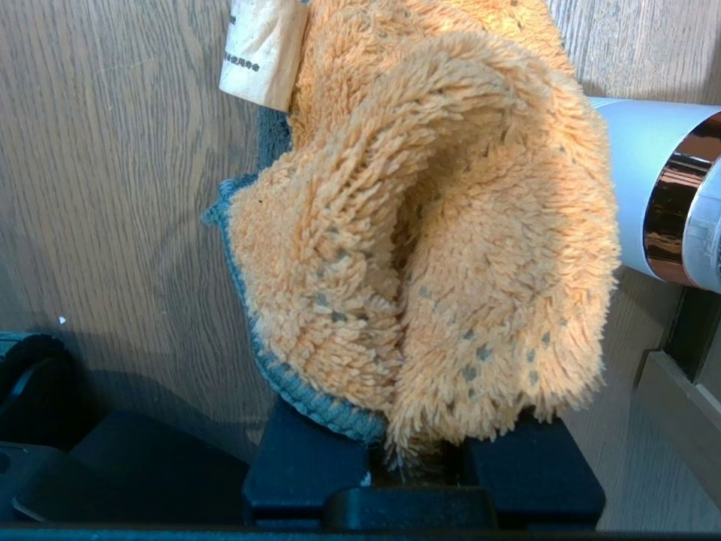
point x=96, y=379 further from lens than point x=576, y=40 Yes.
Say how far point x=123, y=77 is from point x=686, y=368. [centimetres] 53.9 centimetres.
camera to point x=139, y=59 distance pls
[centimetres] 36.4 centimetres.
